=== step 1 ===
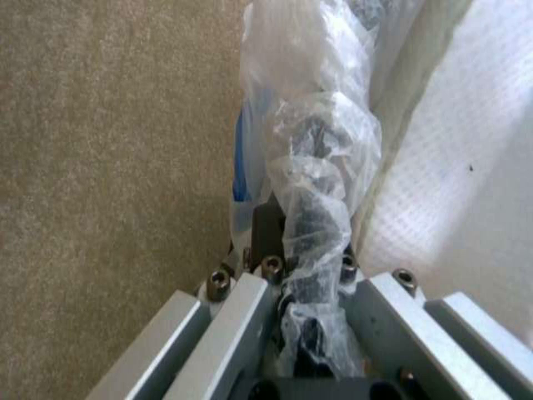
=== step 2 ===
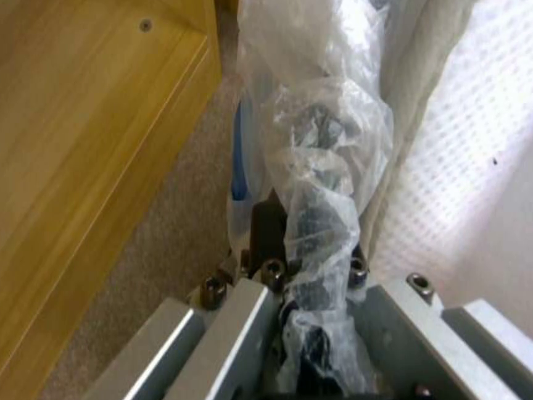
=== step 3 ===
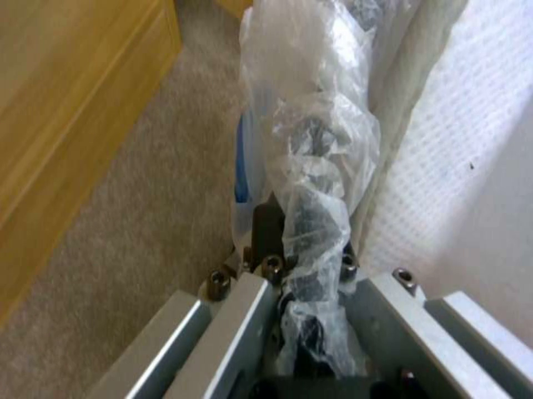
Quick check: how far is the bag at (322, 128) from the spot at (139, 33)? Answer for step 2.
Approximately 340 mm
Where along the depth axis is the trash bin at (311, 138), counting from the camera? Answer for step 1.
Approximately 107 mm
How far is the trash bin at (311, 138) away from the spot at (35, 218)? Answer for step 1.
Approximately 366 mm
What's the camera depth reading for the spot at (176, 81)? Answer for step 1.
Approximately 399 mm
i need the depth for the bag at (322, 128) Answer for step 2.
Approximately 106 mm
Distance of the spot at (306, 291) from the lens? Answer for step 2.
Approximately 96 mm
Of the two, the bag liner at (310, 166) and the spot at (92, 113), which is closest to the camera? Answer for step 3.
The bag liner at (310, 166)
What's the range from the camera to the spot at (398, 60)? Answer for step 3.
Approximately 109 mm
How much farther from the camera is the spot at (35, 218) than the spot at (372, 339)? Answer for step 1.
Approximately 232 mm
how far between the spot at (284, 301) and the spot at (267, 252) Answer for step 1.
Approximately 20 mm
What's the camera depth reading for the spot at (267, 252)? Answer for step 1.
Approximately 110 mm
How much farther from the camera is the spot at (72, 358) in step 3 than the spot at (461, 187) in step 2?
184 mm
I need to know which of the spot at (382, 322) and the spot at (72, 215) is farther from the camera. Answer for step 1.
The spot at (72, 215)
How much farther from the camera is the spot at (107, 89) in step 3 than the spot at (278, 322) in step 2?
214 mm
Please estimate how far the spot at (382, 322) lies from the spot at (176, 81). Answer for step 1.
Approximately 391 mm
